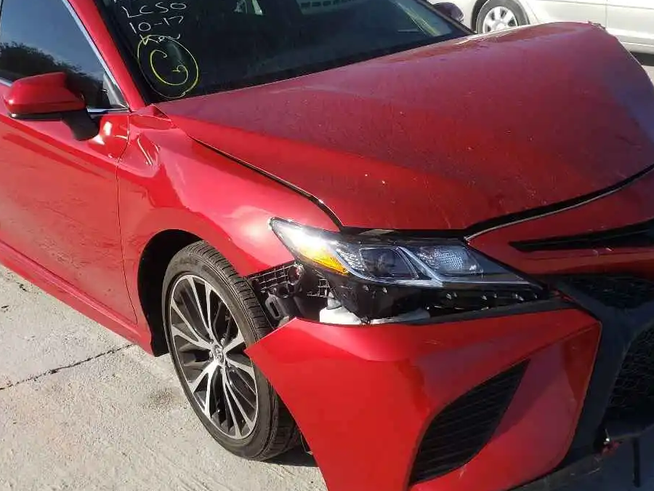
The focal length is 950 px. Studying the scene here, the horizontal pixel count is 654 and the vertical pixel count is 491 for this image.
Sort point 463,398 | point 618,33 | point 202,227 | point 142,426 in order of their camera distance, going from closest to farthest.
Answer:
point 463,398 < point 202,227 < point 142,426 < point 618,33

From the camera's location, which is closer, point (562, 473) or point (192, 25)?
point (562, 473)

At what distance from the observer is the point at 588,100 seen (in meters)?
3.02

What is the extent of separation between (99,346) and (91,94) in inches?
48.1

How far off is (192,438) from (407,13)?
1984 mm

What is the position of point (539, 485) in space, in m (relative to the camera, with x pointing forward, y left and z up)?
(2.42, -0.54, -0.61)

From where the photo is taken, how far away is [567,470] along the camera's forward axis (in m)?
2.44

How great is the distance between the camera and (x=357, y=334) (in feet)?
7.89

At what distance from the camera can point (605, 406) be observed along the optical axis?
97.1 inches

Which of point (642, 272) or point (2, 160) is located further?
point (2, 160)

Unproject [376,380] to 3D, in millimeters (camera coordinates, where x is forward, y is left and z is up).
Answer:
(2379, -123, -336)

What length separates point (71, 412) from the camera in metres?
3.63

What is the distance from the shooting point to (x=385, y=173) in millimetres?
2594

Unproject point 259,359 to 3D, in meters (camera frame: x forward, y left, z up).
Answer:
(2.67, 0.19, -0.32)

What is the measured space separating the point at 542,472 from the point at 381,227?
0.75 metres

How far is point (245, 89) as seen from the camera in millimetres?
3264

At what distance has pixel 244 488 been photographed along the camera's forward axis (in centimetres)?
308

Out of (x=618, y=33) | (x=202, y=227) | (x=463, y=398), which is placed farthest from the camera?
(x=618, y=33)

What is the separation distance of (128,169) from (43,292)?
1768mm

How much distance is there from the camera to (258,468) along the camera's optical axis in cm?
318

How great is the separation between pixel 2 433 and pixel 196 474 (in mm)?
850

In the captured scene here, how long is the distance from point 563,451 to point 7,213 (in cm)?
271
